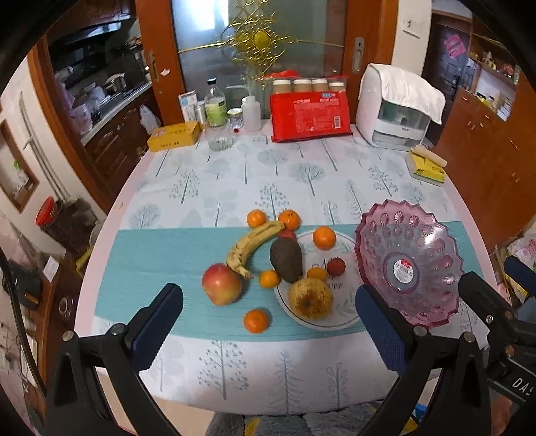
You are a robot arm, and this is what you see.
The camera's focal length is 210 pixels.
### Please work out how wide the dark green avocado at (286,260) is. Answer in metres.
0.055 metres

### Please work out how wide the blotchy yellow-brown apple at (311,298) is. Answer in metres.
0.065 metres

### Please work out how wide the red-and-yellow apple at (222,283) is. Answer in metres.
0.067 metres

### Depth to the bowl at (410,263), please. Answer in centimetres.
36.4 centimetres

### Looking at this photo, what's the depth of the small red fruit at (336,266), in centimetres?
35.0 centimetres

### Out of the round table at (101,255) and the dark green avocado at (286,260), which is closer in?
The dark green avocado

